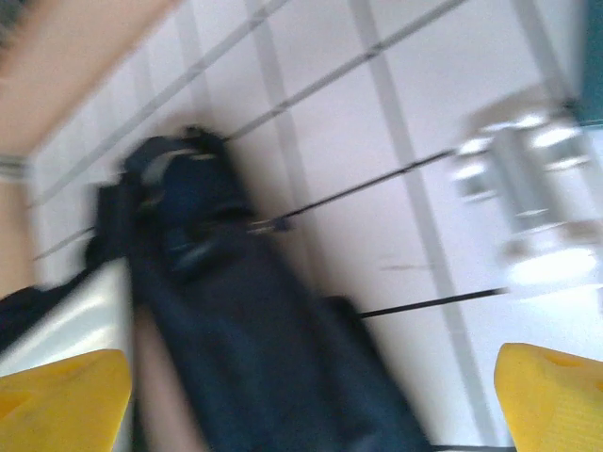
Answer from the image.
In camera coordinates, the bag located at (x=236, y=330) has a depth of 23.8 cm.
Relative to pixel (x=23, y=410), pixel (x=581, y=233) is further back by 13.9 cm.
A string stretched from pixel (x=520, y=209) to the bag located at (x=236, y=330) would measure 18.6 cm.
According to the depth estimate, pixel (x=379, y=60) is 29.2 cm from the camera.
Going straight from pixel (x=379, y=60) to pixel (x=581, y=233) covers 18.7 cm.
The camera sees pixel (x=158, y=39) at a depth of 46.7 cm.
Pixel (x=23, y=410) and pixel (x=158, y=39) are 50.5 cm apart.
